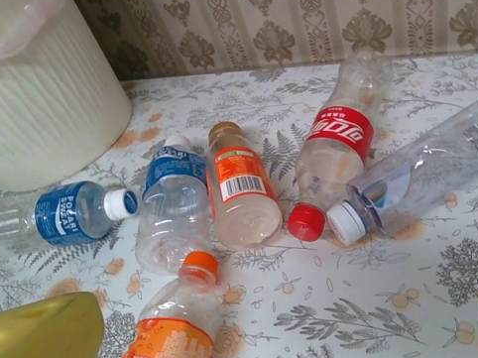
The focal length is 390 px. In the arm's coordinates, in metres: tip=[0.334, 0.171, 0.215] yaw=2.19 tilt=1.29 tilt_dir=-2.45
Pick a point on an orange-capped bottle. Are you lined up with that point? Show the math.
Orange-capped bottle: at (167, 339)
Spot straight below the gripper: below the image
Offset right in the image ≈ -0.126 m
Offset up in the image ≈ 0.069 m
Image right, in the arm's axes = (cos(yaw), sin(yaw)) = (cos(2.19), sin(2.19)) = (-0.580, 0.814)
Image up, in the arm's axes = (-sin(yaw), cos(yaw)) = (-0.814, -0.580)
Move = offset right × image right + offset up × image up = -0.126 × (-0.580, 0.814) + 0.069 × (-0.814, -0.580) = (0.017, -0.143) m
Goal = tip + move = (0.334, 0.171) + (0.017, -0.143) = (0.351, 0.028) m
Length of the move = √(0.017² + (-0.143)²) = 0.144 m
Lined up (within 0.02 m)? 0.144 ≥ 0.02, so no
